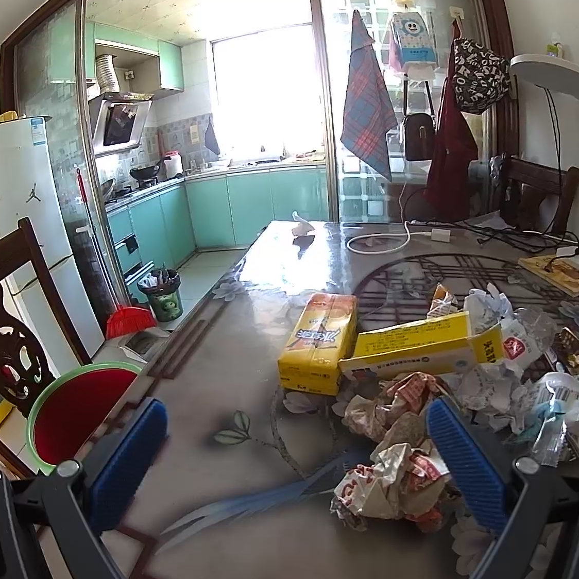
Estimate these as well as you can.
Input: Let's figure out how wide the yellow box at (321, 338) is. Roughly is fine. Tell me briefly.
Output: roughly 6 cm
